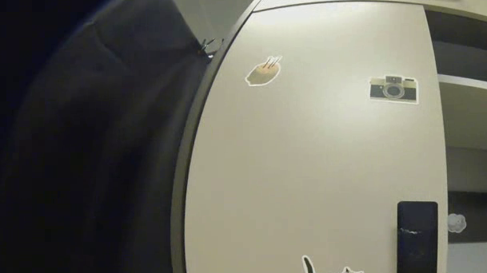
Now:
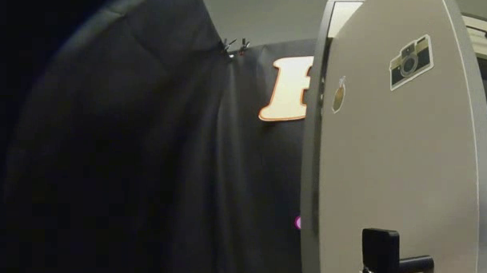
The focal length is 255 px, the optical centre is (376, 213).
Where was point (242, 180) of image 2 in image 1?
hidden
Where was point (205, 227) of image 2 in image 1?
[166, 230]
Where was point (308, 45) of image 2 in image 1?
hidden
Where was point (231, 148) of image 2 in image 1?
hidden
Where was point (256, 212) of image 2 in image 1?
hidden
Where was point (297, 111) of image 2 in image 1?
hidden
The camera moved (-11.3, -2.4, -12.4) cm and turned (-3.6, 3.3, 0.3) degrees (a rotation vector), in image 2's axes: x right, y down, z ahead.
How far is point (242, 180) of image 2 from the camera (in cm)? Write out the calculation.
Match in image 1: hidden, so can't triangulate
Depth ~ 69.3 cm
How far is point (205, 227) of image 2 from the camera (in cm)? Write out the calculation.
Match in image 1: (166, 230)
Lens distortion: too large to triangulate
Depth ~ 62.3 cm
